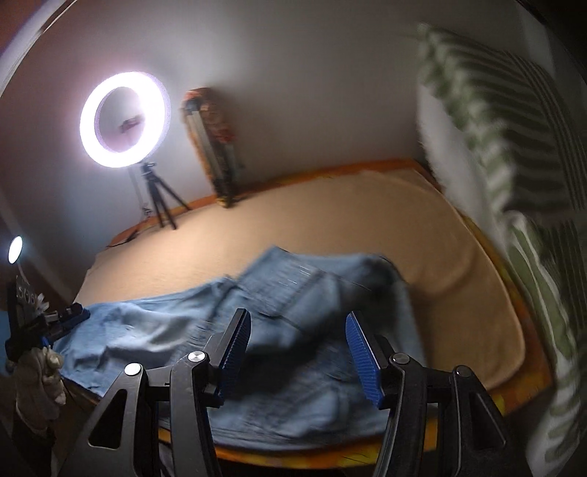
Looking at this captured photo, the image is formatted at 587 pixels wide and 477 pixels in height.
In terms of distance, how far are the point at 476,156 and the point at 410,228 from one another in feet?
0.70

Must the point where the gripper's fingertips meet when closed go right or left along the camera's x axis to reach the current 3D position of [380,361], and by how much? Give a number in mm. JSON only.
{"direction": "right", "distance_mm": 30}

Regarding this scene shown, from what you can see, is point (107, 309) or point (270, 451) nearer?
point (270, 451)

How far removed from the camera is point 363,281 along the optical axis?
255mm

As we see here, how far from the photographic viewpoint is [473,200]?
1.090ft

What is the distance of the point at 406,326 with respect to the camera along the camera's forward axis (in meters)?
0.23

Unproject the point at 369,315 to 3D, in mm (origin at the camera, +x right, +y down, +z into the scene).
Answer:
(89, 68, 251)

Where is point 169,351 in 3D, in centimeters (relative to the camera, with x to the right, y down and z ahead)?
(-18.7, 14.4, 28.9)

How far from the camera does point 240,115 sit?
19.79 inches

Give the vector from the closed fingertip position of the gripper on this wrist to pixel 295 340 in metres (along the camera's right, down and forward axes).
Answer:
(0.002, 0.056, 0.111)

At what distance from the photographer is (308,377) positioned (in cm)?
21.6

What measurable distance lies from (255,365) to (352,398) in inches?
4.49

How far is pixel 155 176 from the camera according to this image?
1.717ft

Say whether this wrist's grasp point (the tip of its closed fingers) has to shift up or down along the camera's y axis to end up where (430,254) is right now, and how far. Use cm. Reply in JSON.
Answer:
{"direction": "up", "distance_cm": 4.0}

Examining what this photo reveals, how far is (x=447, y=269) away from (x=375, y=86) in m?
0.48

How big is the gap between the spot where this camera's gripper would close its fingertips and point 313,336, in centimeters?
12.4

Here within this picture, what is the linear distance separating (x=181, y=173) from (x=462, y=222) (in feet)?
2.38

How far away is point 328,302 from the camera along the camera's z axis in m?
0.25

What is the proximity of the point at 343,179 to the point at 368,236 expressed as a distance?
21.4 cm

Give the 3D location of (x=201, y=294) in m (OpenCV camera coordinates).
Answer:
(-0.152, 0.063, 0.357)

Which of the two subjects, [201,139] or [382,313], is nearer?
[382,313]

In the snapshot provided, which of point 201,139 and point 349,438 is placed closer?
point 349,438

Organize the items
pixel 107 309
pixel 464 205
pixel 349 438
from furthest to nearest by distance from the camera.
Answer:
pixel 107 309 → pixel 464 205 → pixel 349 438

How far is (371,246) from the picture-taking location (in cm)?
36.4

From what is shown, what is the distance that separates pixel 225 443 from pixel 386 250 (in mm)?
351

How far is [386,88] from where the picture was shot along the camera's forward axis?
17.24 inches

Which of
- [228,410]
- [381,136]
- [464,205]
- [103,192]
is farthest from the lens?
[103,192]
